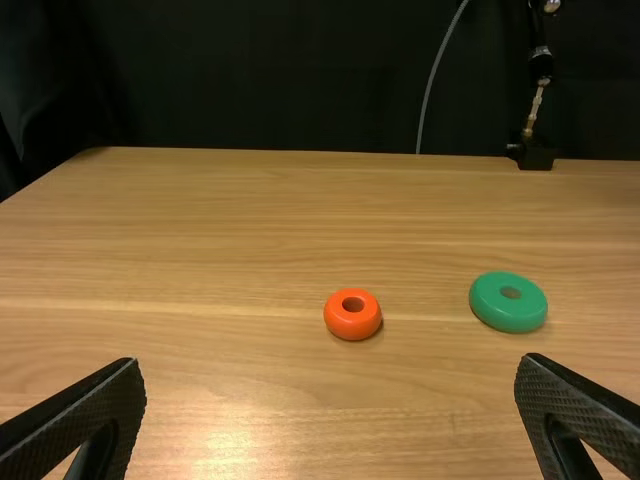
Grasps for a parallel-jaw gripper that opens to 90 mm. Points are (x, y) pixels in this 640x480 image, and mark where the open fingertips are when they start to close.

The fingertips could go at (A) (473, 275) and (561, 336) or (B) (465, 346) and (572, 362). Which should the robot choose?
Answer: A

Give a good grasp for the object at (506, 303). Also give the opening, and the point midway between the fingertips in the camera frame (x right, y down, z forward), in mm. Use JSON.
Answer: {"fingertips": [[456, 289], [558, 326]], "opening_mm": 79, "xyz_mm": [146, 56, 314]}

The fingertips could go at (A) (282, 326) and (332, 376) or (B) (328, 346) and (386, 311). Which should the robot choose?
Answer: B

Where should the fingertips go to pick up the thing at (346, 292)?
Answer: [[310, 318], [393, 325]]

